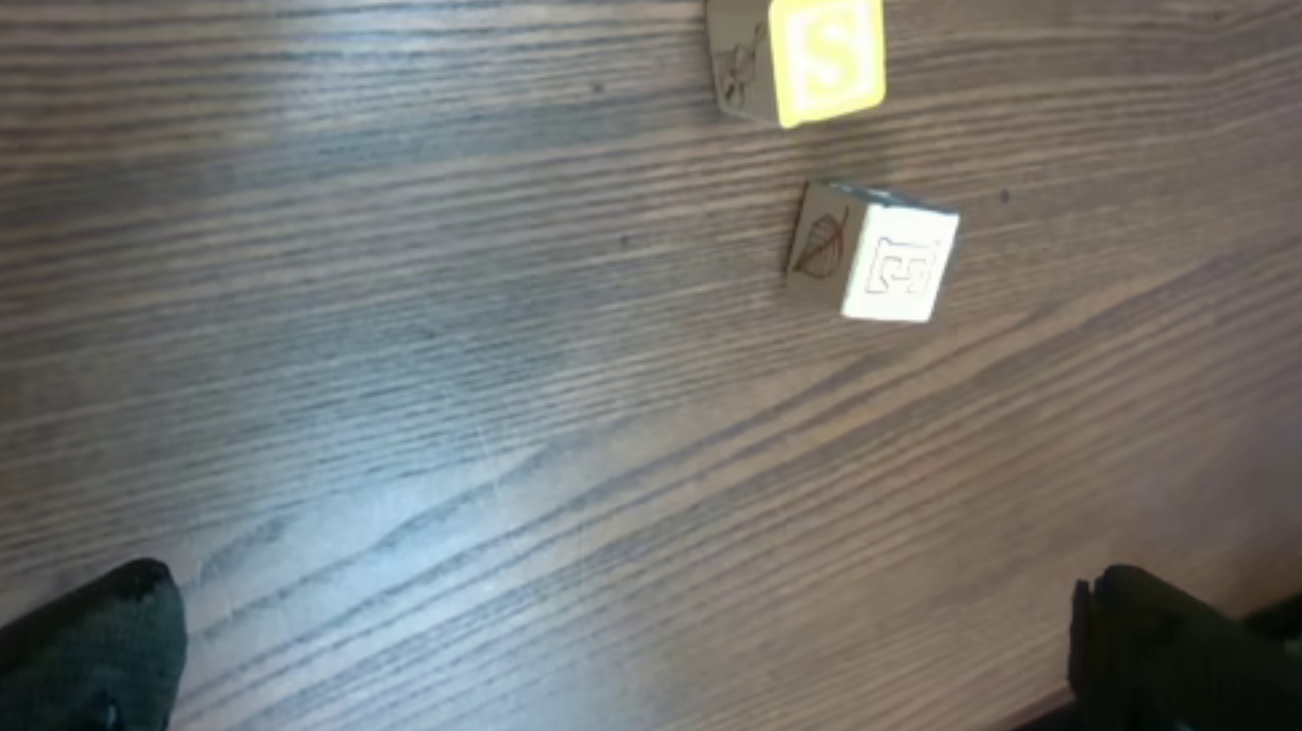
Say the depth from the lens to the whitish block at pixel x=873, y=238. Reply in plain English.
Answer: The whitish block at pixel x=873, y=238 has a depth from the camera of 0.219 m.
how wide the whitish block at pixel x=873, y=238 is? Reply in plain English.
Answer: From the image, the width of the whitish block at pixel x=873, y=238 is estimated at 0.039 m.
